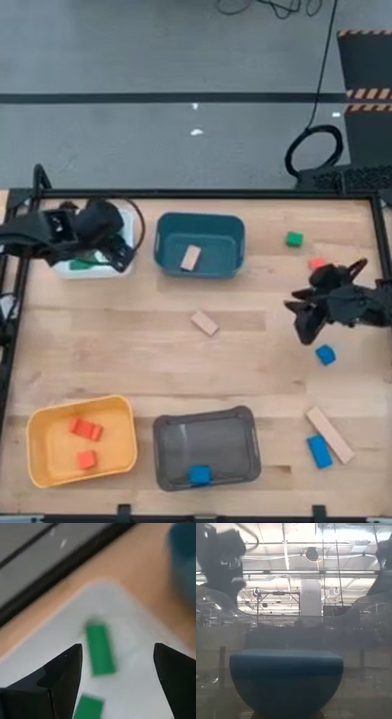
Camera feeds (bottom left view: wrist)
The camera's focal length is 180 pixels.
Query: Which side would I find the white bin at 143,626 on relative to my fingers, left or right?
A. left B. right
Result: B
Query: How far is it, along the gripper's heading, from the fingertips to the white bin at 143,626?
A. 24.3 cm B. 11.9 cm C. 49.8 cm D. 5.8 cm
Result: B
